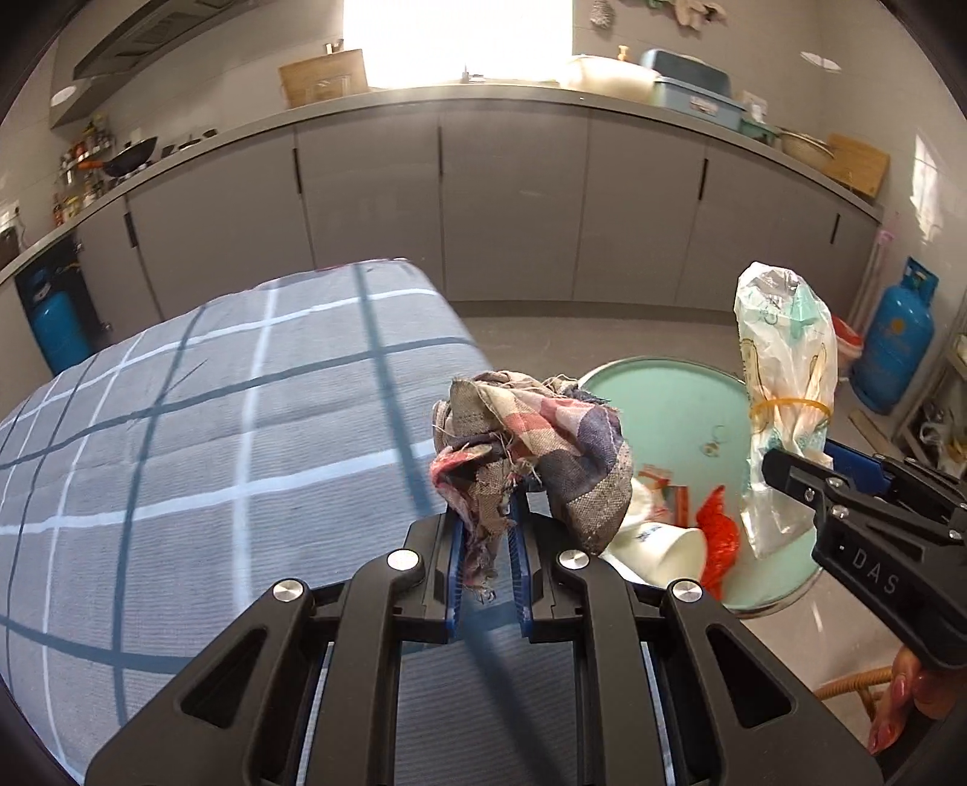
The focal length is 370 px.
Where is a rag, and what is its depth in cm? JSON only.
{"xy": [505, 432], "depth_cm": 10.0}
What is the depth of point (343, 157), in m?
0.859
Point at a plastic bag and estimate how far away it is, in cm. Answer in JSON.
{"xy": [787, 337], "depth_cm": 14.3}
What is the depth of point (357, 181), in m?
0.914
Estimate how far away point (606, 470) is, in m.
0.087
